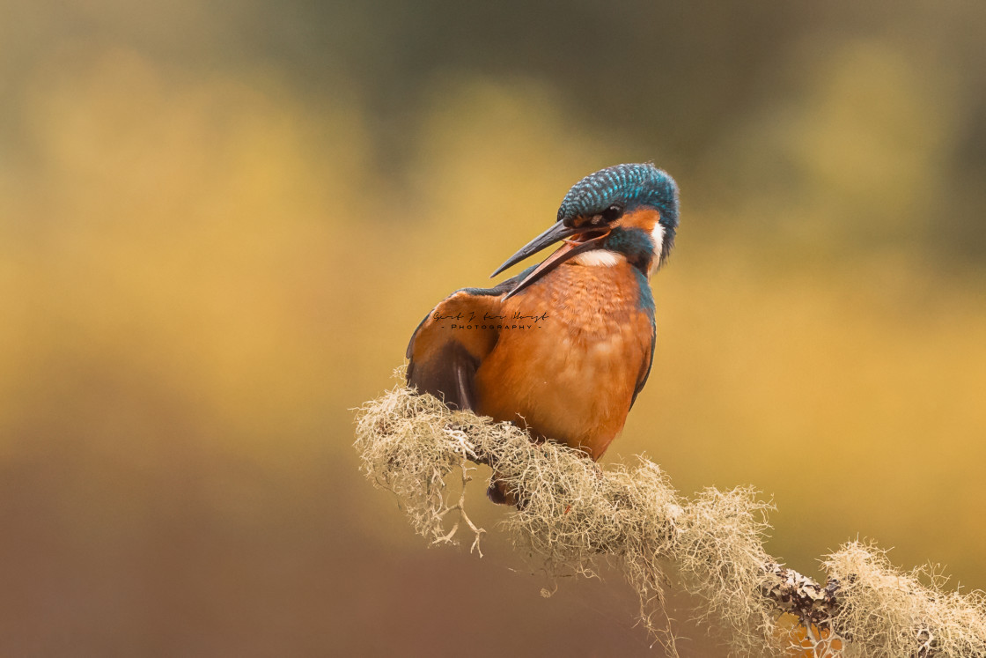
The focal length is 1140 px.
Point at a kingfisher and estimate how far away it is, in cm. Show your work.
Position in the image: (560, 321)
Endpoints: (489, 495), (673, 179)
Apparent size = √((673 - 489)² + (495 - 179)²) = 366 px
Physical size ≈ 11.8 cm
Distance from the camera = focal length · physical size / apparent size = 1140 · 11.8 / 366 = 36.8 cm
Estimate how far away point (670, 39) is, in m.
0.487
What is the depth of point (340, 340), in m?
0.450
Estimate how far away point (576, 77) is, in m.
0.480
